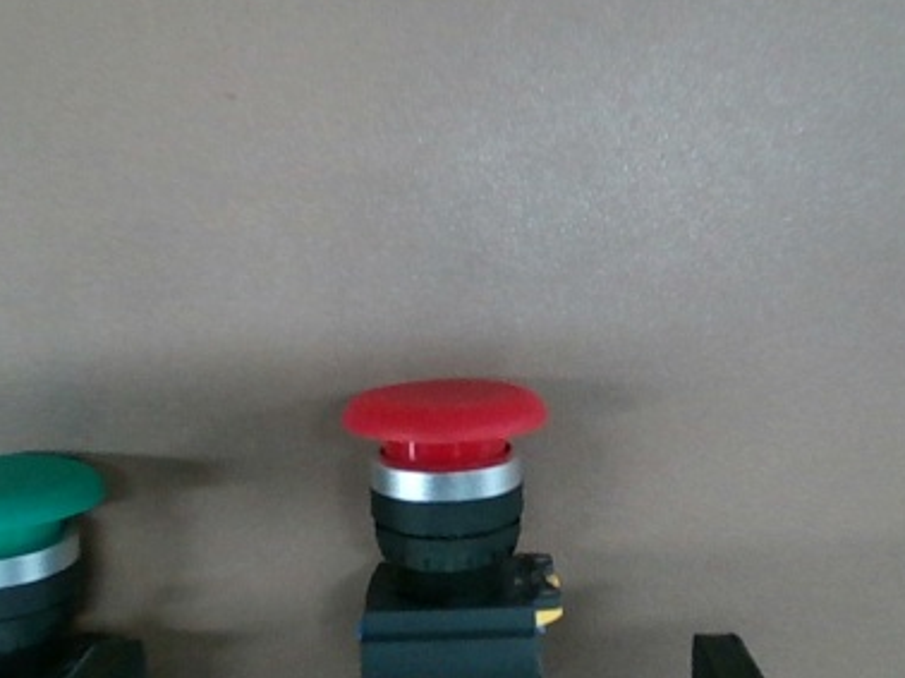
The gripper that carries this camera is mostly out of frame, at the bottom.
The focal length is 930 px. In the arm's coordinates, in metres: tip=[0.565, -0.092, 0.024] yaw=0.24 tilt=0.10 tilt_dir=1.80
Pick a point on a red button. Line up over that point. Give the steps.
Red button: at (444, 602)
Going straight down, the gripper lands at: (423, 637)
Error right in the image ≈ 0.003 m
Error up in the image ≈ 0.005 m
Image right, in the arm's axes = (cos(yaw), sin(yaw)) = (cos(0.24), sin(0.24)) = (0.971, 0.238)
Image up, in the arm's axes = (-sin(yaw), cos(yaw)) = (-0.238, 0.971)
Move = error right × image right + error up × image up = 0.003 × (0.971, 0.238) + 0.005 × (-0.238, 0.971) = (0.002, 0.006) m
New position = tip + move = (0.565, -0.092) + (0.002, 0.006) = (0.567, -0.086) m
Length of the move = √(0.002² + 0.006²) = 0.006 m
Already lined up (within 0.02 m)? 0.006 < 0.02, so yes
